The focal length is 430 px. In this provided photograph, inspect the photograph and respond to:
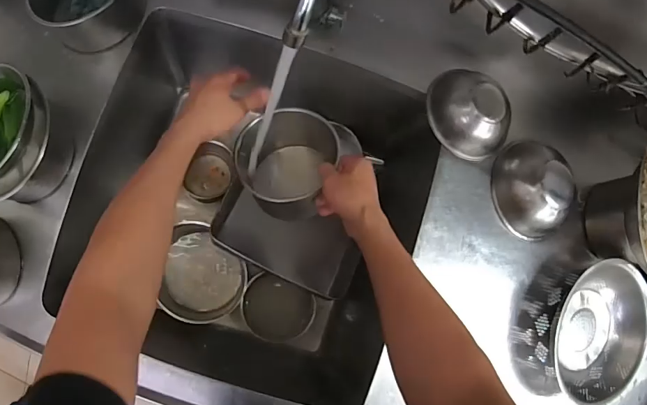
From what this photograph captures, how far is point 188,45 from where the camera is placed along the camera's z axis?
772 millimetres

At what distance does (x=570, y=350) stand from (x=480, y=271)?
0.28 meters

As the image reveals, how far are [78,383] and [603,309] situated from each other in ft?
2.73

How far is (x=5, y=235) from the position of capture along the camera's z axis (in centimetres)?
50.5

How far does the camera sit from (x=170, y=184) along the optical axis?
1.446ft

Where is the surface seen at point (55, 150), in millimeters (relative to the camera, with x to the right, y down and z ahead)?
(-391, -80, 536)

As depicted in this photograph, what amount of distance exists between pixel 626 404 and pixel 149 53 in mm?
1141

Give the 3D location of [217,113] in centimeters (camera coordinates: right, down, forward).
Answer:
(-13.5, -11.4, 52.9)

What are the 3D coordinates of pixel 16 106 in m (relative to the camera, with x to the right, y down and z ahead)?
(-0.392, -0.129, 0.438)

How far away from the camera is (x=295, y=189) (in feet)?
2.41

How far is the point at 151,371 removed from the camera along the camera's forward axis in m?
0.54

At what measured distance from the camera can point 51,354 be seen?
26.5 cm

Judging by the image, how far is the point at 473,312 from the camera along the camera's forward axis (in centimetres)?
79.5

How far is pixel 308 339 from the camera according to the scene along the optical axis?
0.89 metres

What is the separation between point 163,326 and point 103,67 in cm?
47.1

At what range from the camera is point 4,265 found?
19.53 inches
